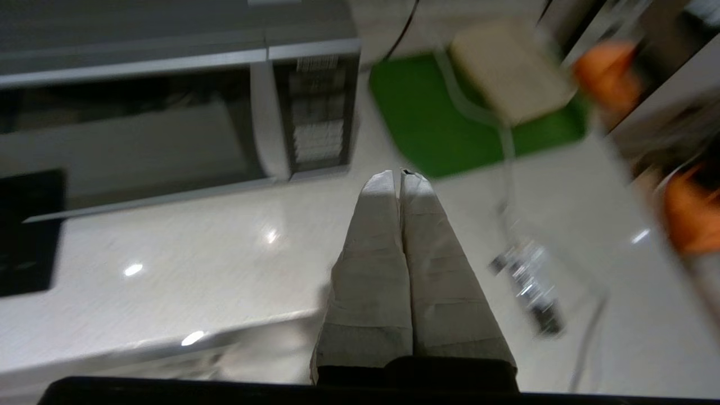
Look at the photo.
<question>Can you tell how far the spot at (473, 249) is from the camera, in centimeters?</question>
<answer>The spot at (473, 249) sits about 59.1 cm away.</answer>
